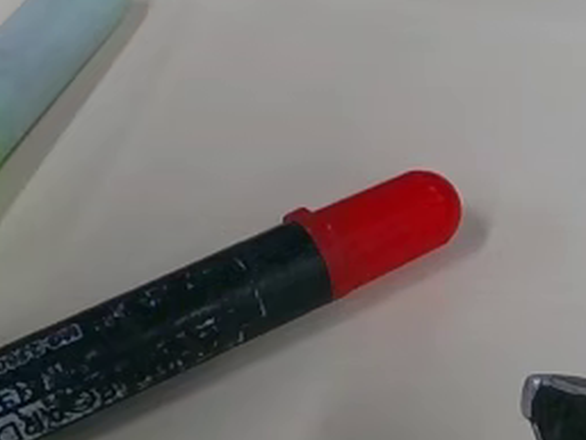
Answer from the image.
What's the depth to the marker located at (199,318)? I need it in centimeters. 17.4 cm
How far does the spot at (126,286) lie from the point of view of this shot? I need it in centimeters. 19.7 cm
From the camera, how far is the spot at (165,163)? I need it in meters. 0.223 m
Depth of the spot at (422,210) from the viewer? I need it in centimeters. 19.1 cm
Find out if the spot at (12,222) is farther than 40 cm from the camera no
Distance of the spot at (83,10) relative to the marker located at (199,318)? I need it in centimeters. 12.9 cm
